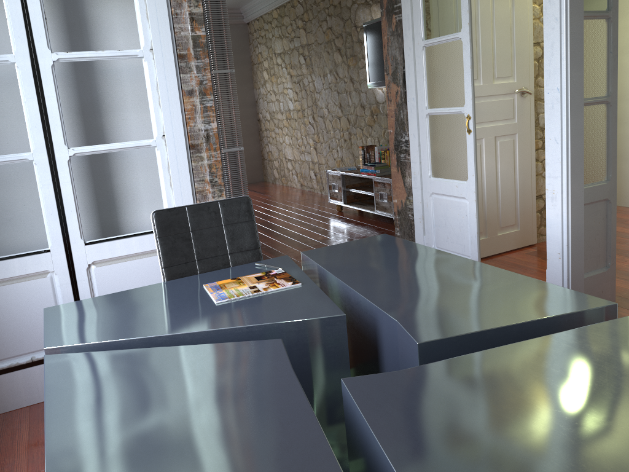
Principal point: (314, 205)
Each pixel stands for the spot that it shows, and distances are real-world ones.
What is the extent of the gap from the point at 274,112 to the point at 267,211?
2.68 meters

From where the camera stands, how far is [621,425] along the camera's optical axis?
0.98m

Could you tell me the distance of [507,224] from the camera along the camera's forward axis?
167 inches

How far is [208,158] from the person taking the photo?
9.24ft

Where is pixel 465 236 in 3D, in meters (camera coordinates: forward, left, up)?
(3.42, -0.95, -0.19)

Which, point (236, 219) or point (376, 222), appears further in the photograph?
point (376, 222)

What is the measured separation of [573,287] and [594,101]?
969 millimetres

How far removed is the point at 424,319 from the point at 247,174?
8503mm

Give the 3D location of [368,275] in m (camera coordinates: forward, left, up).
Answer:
(1.96, -0.20, -0.25)

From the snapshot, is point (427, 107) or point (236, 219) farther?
point (427, 107)

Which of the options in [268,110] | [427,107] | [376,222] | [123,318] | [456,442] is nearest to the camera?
[456,442]

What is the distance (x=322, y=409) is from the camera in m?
1.66

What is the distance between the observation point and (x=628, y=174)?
5364 millimetres

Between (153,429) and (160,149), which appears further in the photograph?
(160,149)

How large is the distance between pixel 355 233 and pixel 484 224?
4.95ft

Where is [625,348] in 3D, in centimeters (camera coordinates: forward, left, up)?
(125, -72, -33)

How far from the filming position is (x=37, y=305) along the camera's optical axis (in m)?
2.56

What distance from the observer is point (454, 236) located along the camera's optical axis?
3517 mm

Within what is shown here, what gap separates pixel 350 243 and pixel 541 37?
2.81m

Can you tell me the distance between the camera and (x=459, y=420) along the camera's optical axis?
1.04 m

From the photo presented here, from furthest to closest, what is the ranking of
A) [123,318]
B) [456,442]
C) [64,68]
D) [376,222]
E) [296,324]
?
[376,222], [64,68], [123,318], [296,324], [456,442]

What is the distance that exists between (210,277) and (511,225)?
2.93m

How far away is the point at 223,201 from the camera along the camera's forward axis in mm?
2320
